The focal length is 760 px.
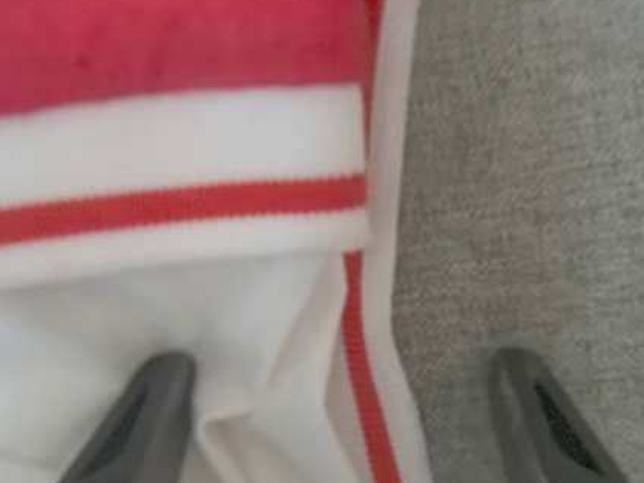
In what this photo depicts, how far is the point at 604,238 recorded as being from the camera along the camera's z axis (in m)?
0.093

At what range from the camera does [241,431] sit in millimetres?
97

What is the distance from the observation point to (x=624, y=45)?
95 mm

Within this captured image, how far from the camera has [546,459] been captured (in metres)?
0.080

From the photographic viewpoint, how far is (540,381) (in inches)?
3.50

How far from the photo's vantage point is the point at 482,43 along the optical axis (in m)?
0.098

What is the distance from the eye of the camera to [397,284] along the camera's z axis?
0.316 feet

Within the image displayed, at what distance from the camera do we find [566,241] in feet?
0.307

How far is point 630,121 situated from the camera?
3.70 inches

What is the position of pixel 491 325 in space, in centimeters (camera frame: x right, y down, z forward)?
(2.2, 1.1, 9.4)
